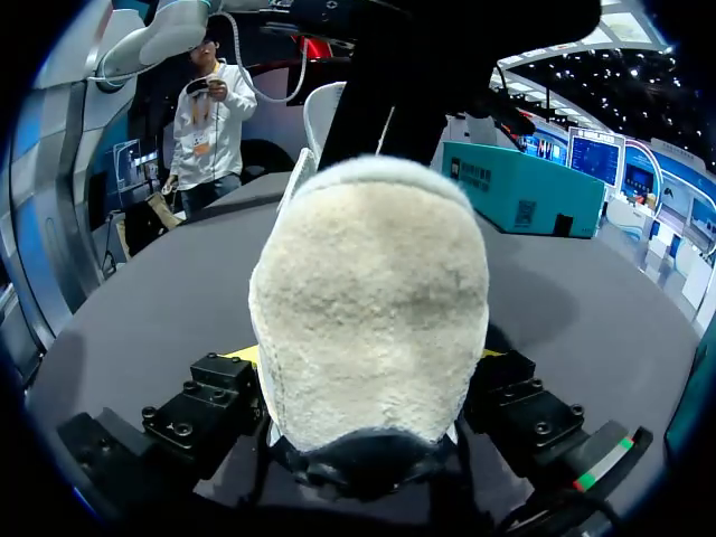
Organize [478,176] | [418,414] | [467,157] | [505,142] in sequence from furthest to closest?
[505,142], [467,157], [478,176], [418,414]

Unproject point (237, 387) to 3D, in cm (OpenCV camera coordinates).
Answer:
(-4.3, 4.4, 6.4)

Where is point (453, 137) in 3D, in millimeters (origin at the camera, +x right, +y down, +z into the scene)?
(1032, -1375, 2322)

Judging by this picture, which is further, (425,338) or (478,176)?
(478,176)

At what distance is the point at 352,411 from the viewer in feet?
0.168

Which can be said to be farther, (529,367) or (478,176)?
(478,176)

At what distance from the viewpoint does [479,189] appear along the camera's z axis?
16.98 inches

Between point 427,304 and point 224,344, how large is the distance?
0.158 m

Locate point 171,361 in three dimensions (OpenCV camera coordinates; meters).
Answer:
(-0.141, 0.077, 0.120)

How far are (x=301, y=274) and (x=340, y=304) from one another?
1.1 cm

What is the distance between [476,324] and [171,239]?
0.437 meters

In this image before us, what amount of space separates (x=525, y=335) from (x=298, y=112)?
2671 mm

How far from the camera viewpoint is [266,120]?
2.122 meters

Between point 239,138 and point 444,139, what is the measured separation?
2166mm

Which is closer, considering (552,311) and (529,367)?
(529,367)

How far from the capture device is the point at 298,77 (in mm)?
2022

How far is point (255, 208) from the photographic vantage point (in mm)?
436

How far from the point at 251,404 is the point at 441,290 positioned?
80mm

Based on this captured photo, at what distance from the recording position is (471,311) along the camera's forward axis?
0.185ft

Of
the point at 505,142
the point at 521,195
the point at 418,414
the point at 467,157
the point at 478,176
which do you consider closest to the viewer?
the point at 418,414

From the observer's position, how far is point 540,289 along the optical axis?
0.685ft

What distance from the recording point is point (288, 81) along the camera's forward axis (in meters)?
2.021

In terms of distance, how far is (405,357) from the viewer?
0.176 feet
